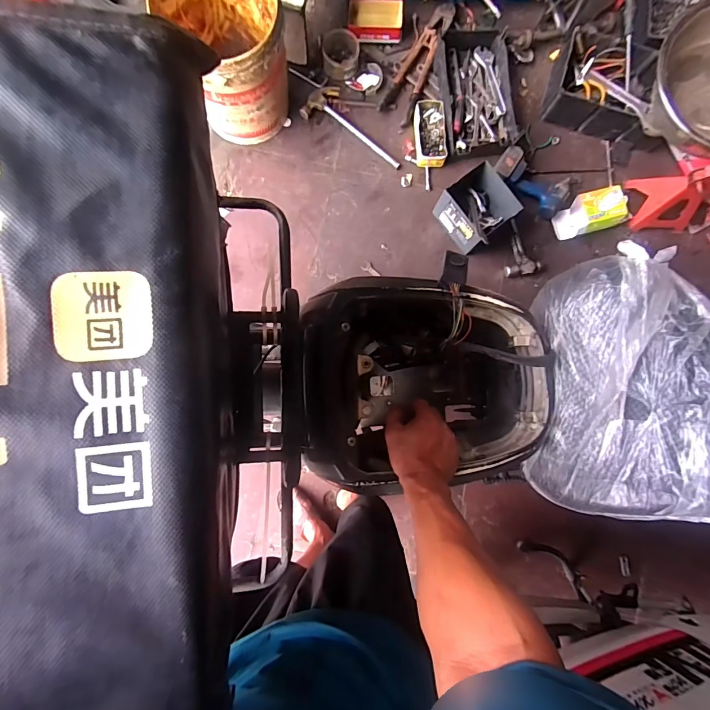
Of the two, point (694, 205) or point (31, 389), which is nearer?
point (31, 389)

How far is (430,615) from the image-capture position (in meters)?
0.306

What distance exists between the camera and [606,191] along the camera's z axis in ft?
4.031

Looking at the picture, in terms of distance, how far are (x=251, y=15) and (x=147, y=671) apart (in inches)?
55.48

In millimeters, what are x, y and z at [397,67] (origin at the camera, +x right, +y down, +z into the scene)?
(140, -949, 1272)

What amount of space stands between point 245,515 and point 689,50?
183.7cm

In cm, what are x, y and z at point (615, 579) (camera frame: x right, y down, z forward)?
(75.1, 64.8, 111.3)

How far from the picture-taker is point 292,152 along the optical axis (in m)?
1.261

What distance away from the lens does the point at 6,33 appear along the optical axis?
20.7 centimetres

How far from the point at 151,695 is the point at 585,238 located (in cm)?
149.3

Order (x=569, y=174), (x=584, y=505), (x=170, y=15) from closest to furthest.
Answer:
(x=584, y=505) < (x=170, y=15) < (x=569, y=174)

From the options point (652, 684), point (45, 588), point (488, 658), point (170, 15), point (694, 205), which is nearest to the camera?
point (45, 588)

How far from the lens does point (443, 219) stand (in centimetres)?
121.0

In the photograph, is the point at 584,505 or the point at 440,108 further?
the point at 440,108

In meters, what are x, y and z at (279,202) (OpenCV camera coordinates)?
(-0.245, -0.495, 1.248)

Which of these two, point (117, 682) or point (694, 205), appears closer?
point (117, 682)

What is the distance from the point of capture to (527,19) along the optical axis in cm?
131.1

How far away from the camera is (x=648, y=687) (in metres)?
0.630

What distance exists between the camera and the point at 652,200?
1.184m

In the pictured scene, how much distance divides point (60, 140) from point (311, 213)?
1.089 metres

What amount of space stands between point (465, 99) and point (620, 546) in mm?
1458

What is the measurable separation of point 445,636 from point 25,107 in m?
0.426

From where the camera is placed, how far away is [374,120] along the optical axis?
128.1 cm
